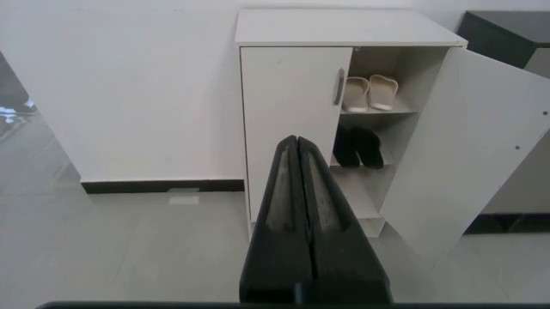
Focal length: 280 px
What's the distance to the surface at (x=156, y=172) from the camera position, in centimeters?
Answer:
roughly 108.5 centimeters
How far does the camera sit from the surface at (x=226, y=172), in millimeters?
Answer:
roughly 1107 millimeters
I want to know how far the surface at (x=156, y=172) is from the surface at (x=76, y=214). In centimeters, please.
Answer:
roughly 34.1 centimeters
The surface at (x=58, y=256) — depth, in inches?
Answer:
roughly 36.8 inches
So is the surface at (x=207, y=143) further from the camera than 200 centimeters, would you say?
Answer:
no
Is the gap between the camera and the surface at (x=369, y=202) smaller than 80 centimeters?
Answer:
no
